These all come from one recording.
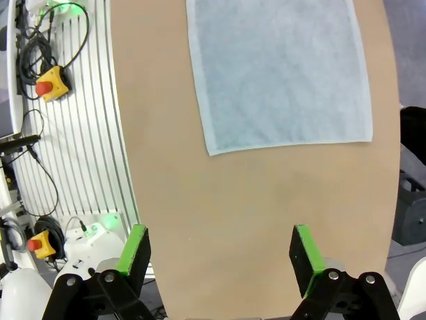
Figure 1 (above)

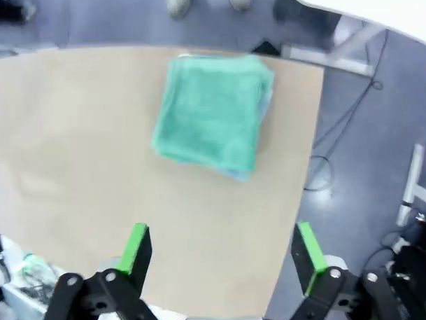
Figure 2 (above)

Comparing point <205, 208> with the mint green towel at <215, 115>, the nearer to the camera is the mint green towel at <215, 115>.
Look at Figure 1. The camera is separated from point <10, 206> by 26.7 inches.
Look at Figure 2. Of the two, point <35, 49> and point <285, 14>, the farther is point <35, 49>.
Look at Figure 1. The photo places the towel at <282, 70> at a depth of 17.6 inches.
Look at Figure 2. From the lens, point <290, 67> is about 16.1 inches away.
